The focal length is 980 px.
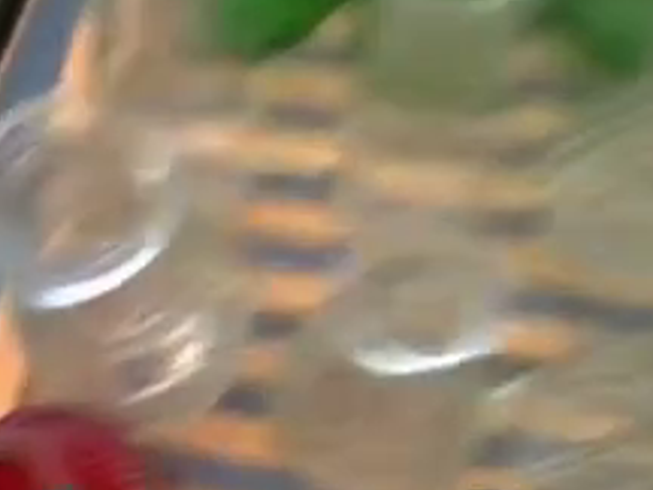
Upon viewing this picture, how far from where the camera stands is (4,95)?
36.4 cm

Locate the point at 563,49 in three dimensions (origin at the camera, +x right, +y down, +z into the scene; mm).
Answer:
(81, -67, 372)

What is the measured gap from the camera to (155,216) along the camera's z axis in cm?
34.9

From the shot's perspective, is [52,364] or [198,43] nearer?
[52,364]

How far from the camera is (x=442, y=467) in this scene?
32.1 cm

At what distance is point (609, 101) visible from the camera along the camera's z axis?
0.366 metres

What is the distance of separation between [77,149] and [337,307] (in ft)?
0.350

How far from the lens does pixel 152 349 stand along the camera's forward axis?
1.087 ft

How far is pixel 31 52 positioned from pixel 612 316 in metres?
0.229

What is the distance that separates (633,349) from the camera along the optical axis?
0.336 metres

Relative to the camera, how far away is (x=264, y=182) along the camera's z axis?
0.354m

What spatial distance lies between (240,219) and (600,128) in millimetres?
128

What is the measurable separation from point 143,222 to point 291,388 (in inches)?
3.15

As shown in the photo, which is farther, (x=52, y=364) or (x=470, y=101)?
(x=470, y=101)

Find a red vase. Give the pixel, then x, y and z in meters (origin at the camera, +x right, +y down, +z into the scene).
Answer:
[101,485], at (-0.066, 0.070, 0.277)

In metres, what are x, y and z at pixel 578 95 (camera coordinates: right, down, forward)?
(0.086, -0.051, 0.367)

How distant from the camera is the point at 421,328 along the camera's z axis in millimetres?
337
